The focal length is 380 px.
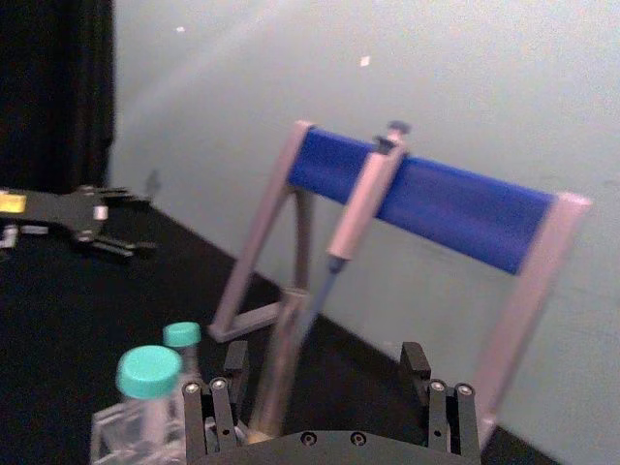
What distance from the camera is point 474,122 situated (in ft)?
1.381

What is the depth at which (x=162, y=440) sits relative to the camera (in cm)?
23.7

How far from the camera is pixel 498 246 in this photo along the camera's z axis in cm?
30.5

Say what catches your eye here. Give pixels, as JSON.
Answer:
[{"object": "tube", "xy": [275, 373]}]

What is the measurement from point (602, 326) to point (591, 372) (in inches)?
1.95

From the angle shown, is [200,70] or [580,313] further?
[200,70]

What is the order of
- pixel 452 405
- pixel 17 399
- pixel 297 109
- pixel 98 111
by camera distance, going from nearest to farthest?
1. pixel 452 405
2. pixel 17 399
3. pixel 297 109
4. pixel 98 111

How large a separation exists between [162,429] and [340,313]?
360 millimetres

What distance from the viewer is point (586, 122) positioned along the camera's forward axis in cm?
35.8

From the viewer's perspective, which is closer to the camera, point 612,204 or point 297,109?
point 612,204

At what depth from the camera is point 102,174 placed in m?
0.986

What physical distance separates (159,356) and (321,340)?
310 millimetres

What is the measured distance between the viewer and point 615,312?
36.2 cm

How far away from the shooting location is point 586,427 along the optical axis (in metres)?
0.388

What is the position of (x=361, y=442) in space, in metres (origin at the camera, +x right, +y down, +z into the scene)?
(0.014, 0.056, 0.101)

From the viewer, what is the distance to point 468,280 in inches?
17.55

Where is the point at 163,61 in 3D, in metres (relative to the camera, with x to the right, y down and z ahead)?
(-0.299, -0.354, 0.783)

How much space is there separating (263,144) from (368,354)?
0.365 m
